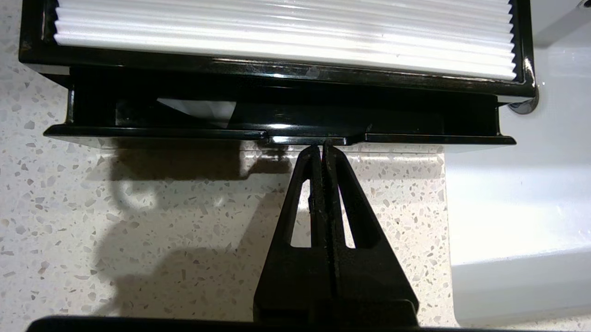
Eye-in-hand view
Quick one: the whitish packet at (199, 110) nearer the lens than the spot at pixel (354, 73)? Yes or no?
no

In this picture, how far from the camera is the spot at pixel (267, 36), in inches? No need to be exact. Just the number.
5

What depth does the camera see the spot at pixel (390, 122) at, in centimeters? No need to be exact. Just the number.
19

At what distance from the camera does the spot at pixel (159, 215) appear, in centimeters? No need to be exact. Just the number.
17

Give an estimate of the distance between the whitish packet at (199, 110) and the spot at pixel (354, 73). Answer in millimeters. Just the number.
86

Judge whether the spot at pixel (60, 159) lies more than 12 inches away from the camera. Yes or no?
no

